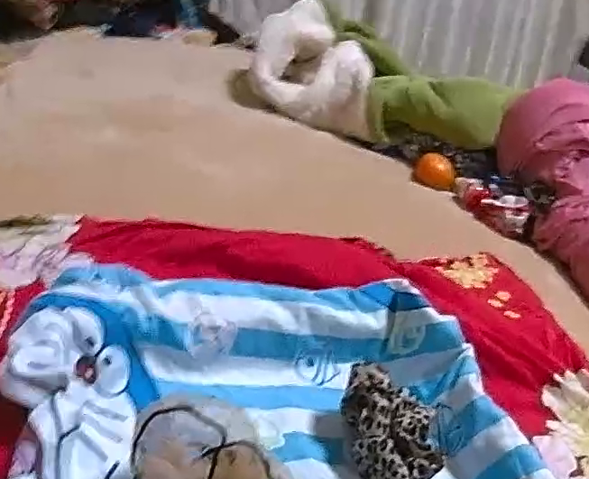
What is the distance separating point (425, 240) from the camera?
2.306 feet

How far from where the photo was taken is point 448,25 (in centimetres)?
261.4

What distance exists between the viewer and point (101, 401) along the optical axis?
1.096 ft

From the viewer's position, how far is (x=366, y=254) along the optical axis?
520 mm

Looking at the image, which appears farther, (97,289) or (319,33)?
(319,33)

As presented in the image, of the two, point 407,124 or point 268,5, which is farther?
point 268,5

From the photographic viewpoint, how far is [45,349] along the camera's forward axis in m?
0.301

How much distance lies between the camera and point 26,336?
309 mm

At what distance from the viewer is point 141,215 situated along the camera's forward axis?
572 millimetres

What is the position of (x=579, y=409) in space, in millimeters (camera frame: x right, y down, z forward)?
(278, 138, 461)

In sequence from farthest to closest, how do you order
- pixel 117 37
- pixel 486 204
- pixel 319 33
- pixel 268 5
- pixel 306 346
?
pixel 268 5
pixel 117 37
pixel 319 33
pixel 486 204
pixel 306 346

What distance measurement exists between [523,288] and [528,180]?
293 millimetres

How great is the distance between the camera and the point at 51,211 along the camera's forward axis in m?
0.538

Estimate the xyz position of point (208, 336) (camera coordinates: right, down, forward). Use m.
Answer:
(-0.059, 0.067, 0.378)

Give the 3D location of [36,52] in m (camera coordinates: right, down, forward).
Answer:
(-0.571, -0.467, 1.171)

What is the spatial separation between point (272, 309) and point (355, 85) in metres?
0.676

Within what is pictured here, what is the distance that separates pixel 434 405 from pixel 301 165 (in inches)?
19.44

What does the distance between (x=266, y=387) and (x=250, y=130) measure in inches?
23.89

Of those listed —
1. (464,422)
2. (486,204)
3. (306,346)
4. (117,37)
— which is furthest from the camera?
(117,37)

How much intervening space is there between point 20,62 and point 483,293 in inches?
39.84

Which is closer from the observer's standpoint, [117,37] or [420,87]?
[420,87]

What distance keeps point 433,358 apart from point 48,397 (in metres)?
0.274

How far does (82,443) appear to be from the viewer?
30.0cm
